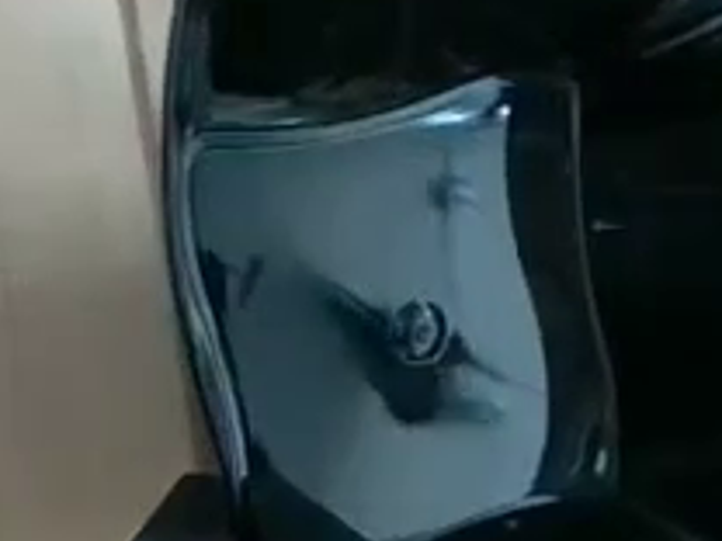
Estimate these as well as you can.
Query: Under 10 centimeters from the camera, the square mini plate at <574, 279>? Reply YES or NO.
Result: NO
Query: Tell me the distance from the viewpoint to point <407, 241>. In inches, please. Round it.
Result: 6 inches
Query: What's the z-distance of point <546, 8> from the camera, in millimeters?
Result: 137 millimeters
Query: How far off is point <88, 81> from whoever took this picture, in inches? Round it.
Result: 5 inches
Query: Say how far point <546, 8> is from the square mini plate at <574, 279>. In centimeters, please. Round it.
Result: 3 centimeters
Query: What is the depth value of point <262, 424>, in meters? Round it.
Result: 0.13 meters
